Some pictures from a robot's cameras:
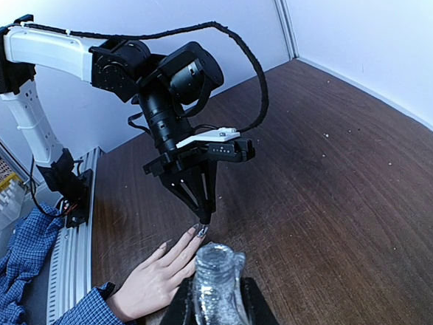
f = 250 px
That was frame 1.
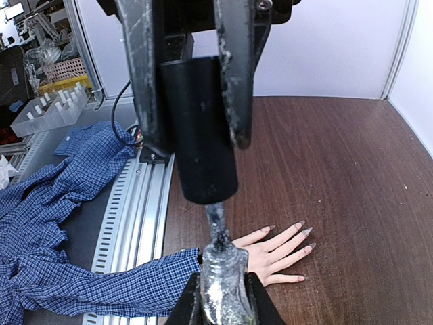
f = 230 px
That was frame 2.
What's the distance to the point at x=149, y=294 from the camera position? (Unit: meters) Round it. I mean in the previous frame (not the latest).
Roughly 0.32 m
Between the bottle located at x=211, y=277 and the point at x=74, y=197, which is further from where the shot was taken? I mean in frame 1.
The point at x=74, y=197
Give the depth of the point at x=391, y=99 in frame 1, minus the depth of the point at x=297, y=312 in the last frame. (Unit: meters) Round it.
0.19 m
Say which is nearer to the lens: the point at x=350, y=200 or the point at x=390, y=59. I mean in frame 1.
The point at x=350, y=200
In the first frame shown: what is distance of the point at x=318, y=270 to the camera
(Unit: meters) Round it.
Roughly 0.29 m
